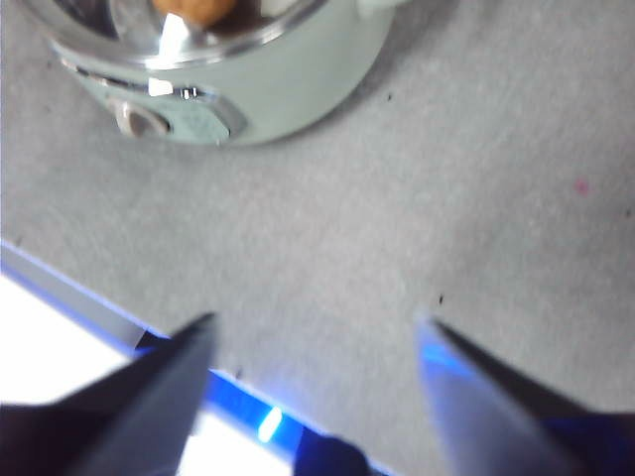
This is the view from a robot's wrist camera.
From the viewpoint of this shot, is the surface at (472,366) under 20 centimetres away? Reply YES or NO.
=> YES.
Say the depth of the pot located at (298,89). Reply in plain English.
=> It's about 28.9 centimetres away.
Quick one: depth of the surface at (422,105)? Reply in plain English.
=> It's roughly 36.1 centimetres from the lens.
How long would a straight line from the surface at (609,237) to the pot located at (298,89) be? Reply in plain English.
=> About 25.0 centimetres, straight-line.
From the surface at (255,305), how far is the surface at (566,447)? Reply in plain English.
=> My estimate is 31.2 centimetres.
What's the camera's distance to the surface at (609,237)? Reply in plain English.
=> That's 33.1 centimetres.
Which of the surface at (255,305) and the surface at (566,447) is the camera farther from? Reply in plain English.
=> I think the surface at (255,305).
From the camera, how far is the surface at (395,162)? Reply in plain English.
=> It's 35.7 centimetres away.
